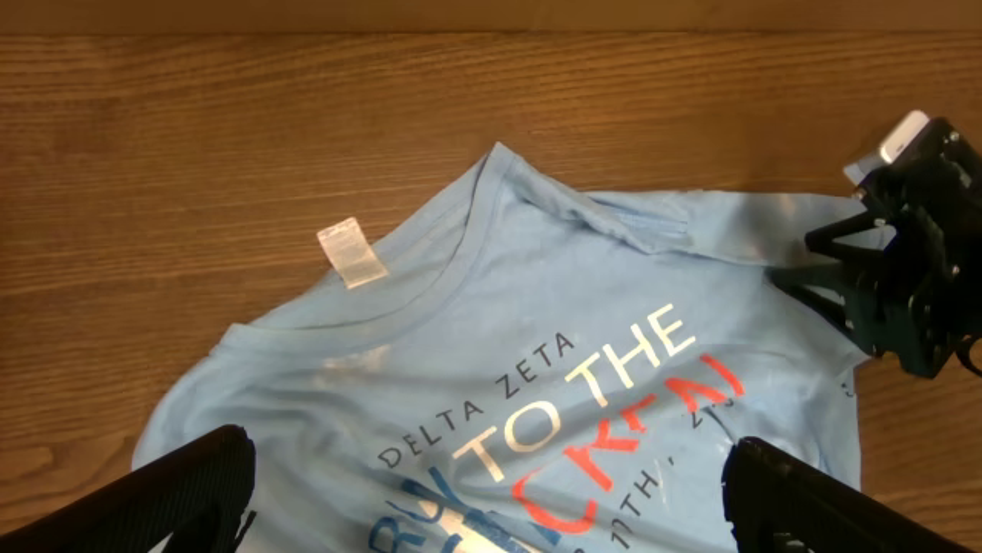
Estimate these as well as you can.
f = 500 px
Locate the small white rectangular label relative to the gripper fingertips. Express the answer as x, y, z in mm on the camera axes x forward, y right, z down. [226, -84, -40]
